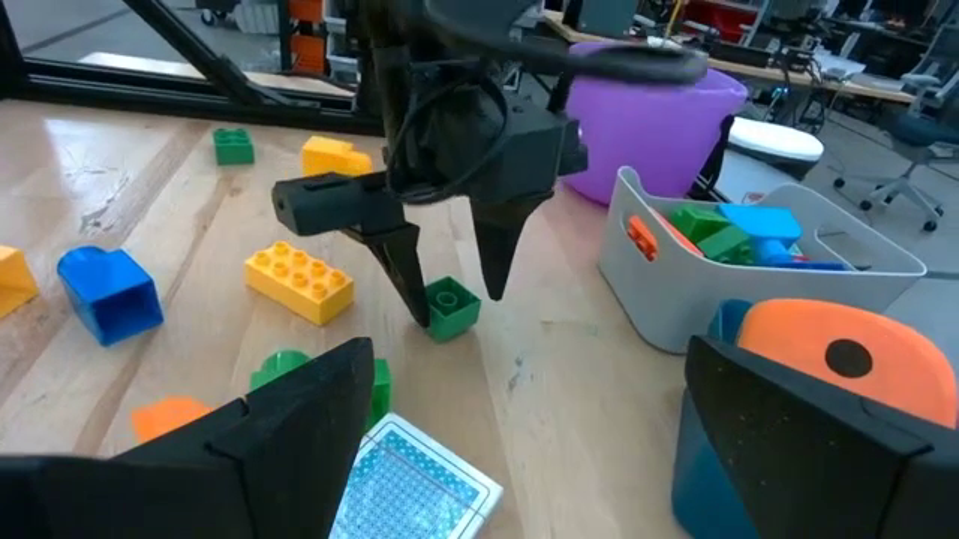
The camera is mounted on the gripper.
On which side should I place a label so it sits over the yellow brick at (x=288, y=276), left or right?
left

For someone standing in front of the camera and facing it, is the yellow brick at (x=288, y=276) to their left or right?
right

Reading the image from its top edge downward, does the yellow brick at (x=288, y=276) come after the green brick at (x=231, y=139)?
yes

